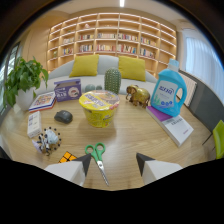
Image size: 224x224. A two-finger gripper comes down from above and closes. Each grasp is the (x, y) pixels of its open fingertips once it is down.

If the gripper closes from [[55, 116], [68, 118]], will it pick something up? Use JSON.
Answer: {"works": false, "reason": "finger_hits_object"}

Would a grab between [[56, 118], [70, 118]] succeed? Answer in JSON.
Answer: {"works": false, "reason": "too_narrow"}

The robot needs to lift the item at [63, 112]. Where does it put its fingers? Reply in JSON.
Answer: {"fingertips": [[58, 123], [73, 114]]}

